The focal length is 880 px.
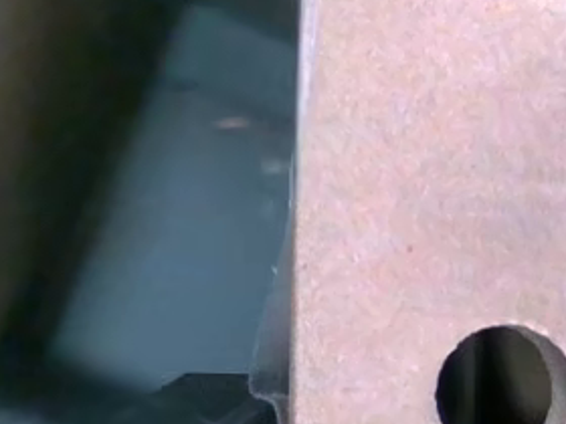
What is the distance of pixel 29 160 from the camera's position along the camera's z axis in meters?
0.47

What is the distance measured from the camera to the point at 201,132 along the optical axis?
49.6 cm

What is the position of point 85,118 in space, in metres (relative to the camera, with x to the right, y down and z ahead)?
(-0.101, -0.048, 0.489)

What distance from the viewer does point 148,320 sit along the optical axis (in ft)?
1.62

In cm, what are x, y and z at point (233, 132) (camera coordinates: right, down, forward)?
(-2.5, -4.2, 49.5)

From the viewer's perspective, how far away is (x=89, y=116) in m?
0.49

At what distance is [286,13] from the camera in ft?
1.47

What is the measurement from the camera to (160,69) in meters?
0.50

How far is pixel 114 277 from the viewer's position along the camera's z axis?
494 millimetres

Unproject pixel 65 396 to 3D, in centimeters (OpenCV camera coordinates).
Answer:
(-11.1, 9.6, 46.8)

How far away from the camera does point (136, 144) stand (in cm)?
49.6

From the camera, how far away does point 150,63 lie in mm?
495
